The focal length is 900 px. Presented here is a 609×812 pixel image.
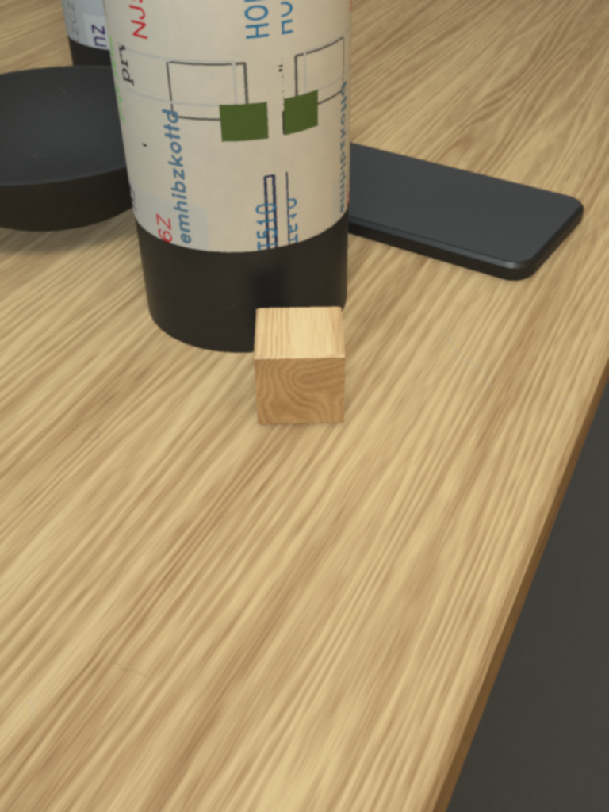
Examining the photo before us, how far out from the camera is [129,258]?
1.206 feet

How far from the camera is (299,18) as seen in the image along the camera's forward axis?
0.251 metres

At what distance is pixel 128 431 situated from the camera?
28.3 cm

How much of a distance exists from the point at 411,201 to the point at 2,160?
195mm

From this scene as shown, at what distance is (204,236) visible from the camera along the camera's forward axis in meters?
0.287

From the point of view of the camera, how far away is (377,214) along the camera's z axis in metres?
0.377

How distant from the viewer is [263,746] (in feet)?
0.651

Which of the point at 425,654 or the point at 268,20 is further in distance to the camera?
the point at 268,20

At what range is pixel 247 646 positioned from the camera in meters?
0.219

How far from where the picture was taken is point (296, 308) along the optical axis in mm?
286

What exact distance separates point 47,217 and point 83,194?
0.064 ft

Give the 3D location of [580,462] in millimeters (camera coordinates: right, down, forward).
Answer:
(481, 99, 1571)

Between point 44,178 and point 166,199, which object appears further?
point 44,178

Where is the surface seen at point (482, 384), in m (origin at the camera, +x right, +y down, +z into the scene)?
(0.059, -0.007, 0.298)

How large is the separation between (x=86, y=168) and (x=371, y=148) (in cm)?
13.6

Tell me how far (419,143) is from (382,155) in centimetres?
4.0

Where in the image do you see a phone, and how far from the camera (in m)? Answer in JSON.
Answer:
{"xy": [456, 213], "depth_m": 0.376}
